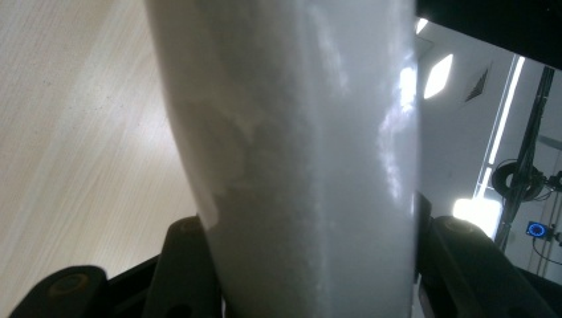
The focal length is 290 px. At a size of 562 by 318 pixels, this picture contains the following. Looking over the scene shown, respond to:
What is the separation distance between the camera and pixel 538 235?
0.59 meters

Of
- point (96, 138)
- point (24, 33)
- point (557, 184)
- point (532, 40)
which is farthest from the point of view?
point (557, 184)

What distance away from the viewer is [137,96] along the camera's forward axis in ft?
0.85

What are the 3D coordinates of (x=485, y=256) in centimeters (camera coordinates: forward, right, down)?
(6.4, 4.6, 2.2)

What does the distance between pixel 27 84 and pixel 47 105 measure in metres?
0.02

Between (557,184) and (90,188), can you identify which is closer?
(90,188)

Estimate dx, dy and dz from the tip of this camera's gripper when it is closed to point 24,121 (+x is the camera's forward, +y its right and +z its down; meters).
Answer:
(0.048, -0.152, -0.028)

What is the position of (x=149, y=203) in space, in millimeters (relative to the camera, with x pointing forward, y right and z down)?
(361, -165, 56)

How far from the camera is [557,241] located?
0.57m

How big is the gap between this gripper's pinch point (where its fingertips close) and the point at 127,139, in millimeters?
219

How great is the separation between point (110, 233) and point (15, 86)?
0.19 meters

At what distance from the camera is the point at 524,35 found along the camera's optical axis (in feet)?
1.23

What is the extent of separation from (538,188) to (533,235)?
0.11 m

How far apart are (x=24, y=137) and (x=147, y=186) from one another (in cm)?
18.6

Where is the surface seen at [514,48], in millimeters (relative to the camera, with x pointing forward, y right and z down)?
(386, 316, -149)

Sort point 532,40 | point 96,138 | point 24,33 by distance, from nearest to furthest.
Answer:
point 24,33
point 96,138
point 532,40

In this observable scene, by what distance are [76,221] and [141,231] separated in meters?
0.14

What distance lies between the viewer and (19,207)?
17.5 centimetres

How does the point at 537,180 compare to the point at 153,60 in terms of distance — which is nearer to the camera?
the point at 153,60

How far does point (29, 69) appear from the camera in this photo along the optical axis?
15.3 cm

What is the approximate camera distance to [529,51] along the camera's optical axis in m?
0.39

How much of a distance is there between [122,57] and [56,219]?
0.13m

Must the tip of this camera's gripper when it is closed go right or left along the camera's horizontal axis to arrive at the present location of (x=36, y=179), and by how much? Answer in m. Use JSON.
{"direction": "left", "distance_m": 0.163}

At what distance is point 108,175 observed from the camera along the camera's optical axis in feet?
0.84

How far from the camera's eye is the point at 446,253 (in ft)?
0.21

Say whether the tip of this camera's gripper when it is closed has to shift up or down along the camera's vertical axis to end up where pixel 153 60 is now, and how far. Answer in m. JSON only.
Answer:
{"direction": "up", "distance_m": 0.098}

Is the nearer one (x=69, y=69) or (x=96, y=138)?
(x=69, y=69)
